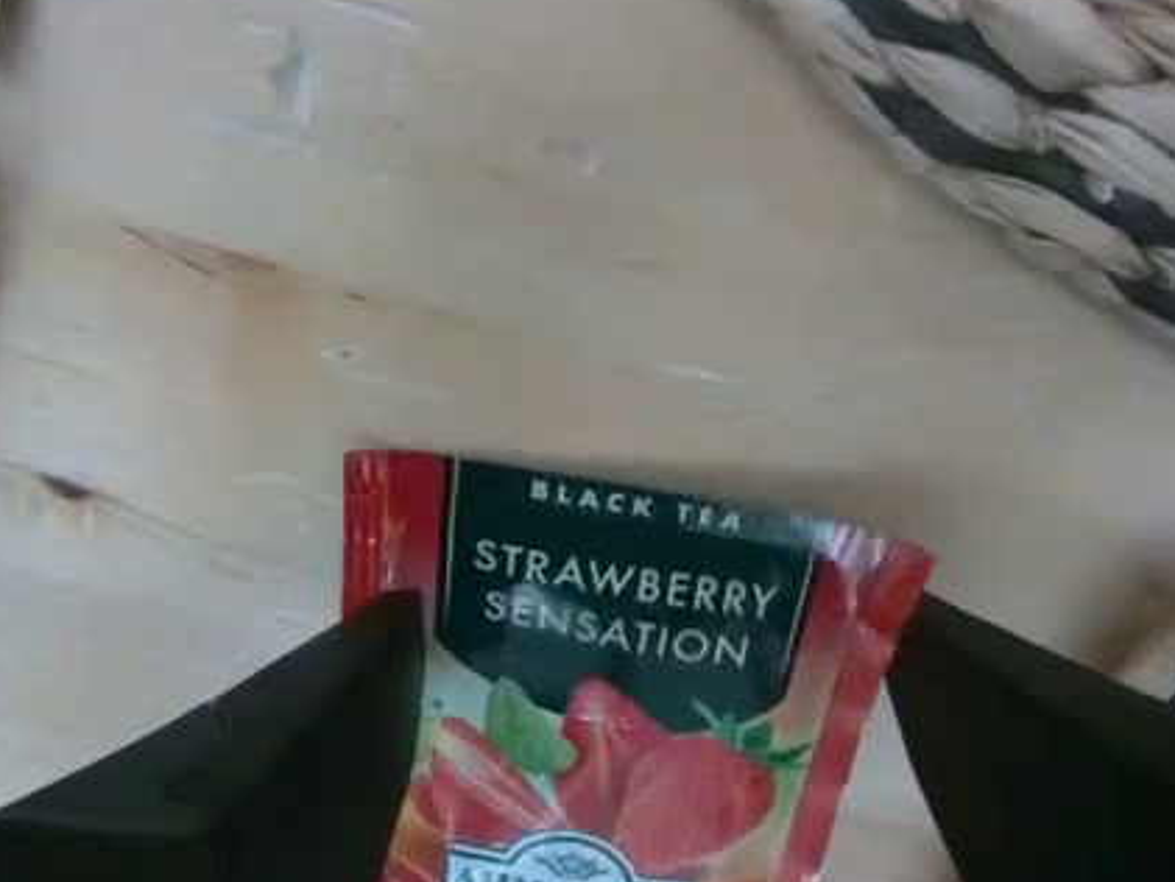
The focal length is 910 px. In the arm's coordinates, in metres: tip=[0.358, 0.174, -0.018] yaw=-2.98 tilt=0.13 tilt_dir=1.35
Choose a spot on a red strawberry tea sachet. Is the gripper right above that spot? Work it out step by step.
Red strawberry tea sachet: pixel (662, 626)
Where the gripper would land: (657, 621)
Gap right in the picture ≈ 0.000 m
Gap up in the picture ≈ 0.011 m
Picture right, in the arm's axes = (cos(yaw), sin(yaw)) = (cos(-2.98), sin(-2.98)) = (-0.987, -0.161)
Picture up, in the arm's axes = (-sin(yaw), cos(yaw)) = (0.161, -0.987)
Move = gap right × picture right + gap up × picture up = 0.000 × (-0.987, -0.161) + 0.011 × (0.161, -0.987) = (0.002, -0.011) m
Goal = tip + move = (0.358, 0.174) + (0.002, -0.011) = (0.360, 0.163) m
Length of the move = √(0.002² + (-0.011)²) = 0.011 m
Lined up (within 0.02 m)? 0.011 < 0.02, so yes
